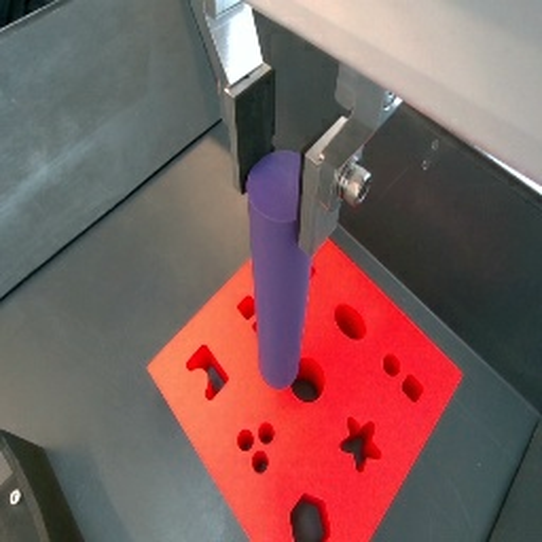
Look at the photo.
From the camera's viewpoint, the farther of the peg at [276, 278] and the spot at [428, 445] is the spot at [428, 445].
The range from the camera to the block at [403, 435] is 30.6 centimeters.
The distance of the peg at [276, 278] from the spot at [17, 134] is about 43.0 centimeters.
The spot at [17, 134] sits 42.1 centimeters from the camera.
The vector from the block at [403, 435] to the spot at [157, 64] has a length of 50.2 centimeters.
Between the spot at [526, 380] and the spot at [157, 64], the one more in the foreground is the spot at [526, 380].
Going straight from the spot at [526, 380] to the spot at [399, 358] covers 14.9 centimeters.
